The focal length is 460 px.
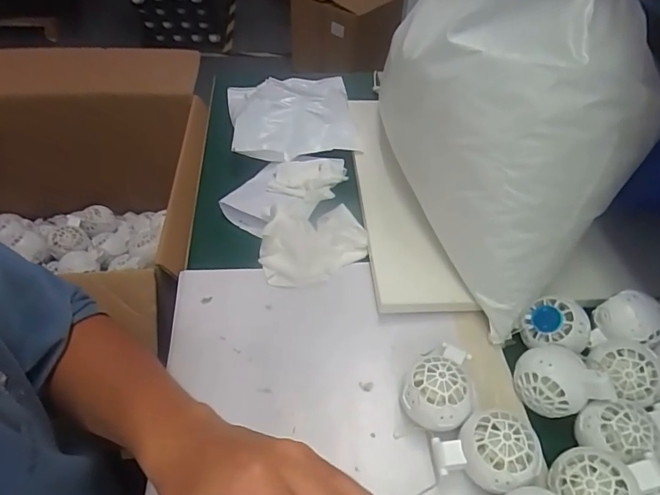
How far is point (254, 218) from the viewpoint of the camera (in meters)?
0.579

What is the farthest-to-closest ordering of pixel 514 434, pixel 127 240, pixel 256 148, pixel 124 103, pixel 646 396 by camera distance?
pixel 127 240 → pixel 124 103 → pixel 256 148 → pixel 646 396 → pixel 514 434

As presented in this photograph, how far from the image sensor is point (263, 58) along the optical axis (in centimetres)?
229.8

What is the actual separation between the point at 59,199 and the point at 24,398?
58.4 cm

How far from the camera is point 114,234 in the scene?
0.828 meters

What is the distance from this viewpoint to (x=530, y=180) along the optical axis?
417mm

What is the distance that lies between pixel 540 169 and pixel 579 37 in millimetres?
108

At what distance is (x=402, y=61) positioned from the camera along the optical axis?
44.9cm

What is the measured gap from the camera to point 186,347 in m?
0.467

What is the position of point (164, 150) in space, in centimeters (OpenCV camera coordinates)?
(-27.4, -16.1, 76.8)

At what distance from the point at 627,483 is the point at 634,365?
0.112 metres

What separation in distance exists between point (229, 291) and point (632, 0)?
17.94 inches

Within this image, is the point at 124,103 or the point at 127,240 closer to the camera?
the point at 124,103

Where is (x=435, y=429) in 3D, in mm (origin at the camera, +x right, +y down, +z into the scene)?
(90, 156, 397)

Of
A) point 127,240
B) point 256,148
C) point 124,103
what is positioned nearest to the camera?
point 256,148

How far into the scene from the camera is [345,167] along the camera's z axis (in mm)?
638

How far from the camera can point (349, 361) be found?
469mm

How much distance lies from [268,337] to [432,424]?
186 millimetres

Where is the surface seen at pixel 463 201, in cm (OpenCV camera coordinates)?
(12.8, -4.4, 44.4)

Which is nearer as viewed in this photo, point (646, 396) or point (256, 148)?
point (646, 396)

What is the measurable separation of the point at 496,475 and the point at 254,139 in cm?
50.6

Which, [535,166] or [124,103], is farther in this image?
[124,103]

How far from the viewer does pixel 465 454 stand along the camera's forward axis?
0.371m
